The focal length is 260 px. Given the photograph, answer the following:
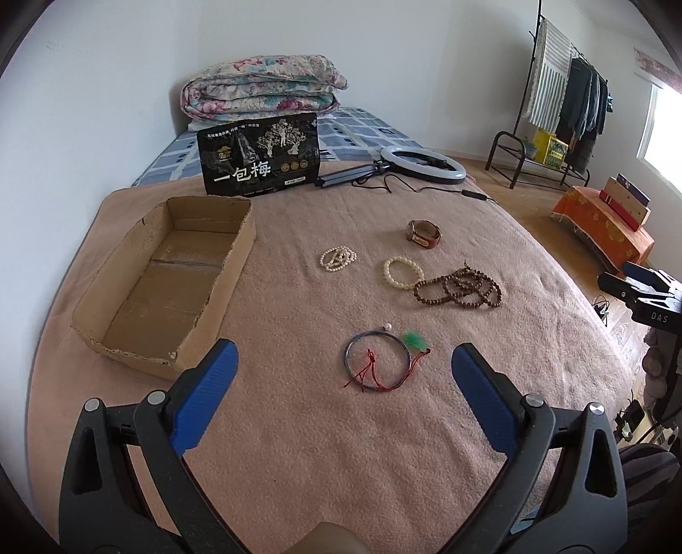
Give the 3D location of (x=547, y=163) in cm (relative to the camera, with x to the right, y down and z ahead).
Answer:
(172.2, -88.5, 156.3)

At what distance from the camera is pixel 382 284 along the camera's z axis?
0.339 meters

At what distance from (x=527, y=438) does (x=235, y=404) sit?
235 mm

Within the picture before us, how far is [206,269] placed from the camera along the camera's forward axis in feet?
1.047

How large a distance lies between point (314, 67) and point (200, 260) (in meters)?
1.002

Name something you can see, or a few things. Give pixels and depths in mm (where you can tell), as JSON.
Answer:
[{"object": "pink blanket", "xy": [299, 426], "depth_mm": 202}, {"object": "watch", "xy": [424, 233], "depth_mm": 429}, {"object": "black bag", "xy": [260, 156], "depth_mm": 444}, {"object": "cardboard box", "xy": [171, 277], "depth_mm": 301}, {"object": "folded quilt", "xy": [262, 88], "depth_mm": 893}, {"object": "thin bangle", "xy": [377, 360]}]

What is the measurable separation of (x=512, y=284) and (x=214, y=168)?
54.4cm

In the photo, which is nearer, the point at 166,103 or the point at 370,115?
the point at 166,103

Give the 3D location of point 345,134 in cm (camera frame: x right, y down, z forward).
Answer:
(1.1, -50.7, 90.7)

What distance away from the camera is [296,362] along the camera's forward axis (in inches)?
9.77

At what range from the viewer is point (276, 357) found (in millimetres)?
250

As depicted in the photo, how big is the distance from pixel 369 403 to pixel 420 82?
1922 millimetres

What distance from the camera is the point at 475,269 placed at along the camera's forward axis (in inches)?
14.85

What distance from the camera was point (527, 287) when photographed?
357 mm

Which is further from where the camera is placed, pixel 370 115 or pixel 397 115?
pixel 397 115

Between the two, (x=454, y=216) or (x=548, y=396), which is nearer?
(x=548, y=396)

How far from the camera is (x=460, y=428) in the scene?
0.671 feet

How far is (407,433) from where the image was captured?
0.203m
